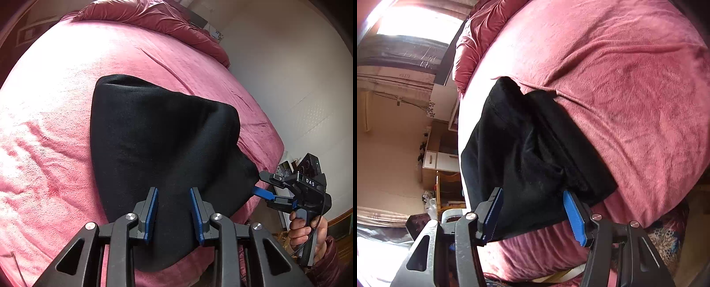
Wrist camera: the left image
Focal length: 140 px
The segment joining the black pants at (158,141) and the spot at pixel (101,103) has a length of 8.8cm.
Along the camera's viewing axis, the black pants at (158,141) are 15.6cm out.
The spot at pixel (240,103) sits 64.8cm from the camera.
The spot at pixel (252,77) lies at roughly 146.9cm from the camera.
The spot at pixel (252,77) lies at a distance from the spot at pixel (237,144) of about 178.3cm.
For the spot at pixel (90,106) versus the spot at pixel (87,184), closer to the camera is the spot at pixel (87,184).
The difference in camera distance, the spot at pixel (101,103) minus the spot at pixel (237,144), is -24.5cm.
